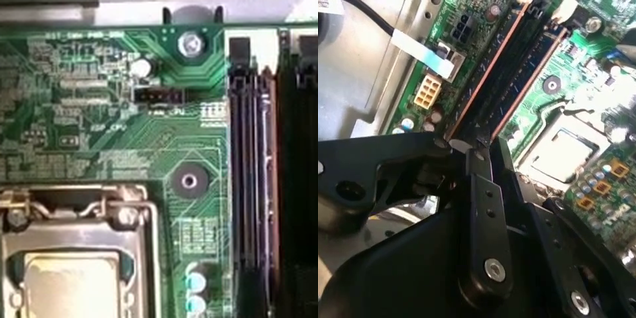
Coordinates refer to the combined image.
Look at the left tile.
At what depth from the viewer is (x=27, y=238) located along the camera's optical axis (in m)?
0.20

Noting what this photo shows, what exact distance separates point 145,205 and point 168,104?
1.29 inches

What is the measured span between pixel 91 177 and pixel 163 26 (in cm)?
5.3

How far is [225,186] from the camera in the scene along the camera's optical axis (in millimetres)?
190

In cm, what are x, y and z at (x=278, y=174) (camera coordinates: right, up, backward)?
(3.3, -0.4, -16.2)

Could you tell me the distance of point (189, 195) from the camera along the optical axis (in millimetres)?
192

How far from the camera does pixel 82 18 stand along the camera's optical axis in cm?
19.4

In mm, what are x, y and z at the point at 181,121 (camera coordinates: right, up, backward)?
(8, 12, -190)

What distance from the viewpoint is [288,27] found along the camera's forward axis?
18.1 cm

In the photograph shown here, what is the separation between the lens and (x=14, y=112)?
197mm

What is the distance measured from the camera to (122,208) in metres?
0.20

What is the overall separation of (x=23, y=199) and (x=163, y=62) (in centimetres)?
6.2

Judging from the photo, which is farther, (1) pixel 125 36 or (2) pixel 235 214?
(1) pixel 125 36

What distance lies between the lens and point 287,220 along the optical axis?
0.17 meters

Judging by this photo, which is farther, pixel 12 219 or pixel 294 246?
pixel 12 219
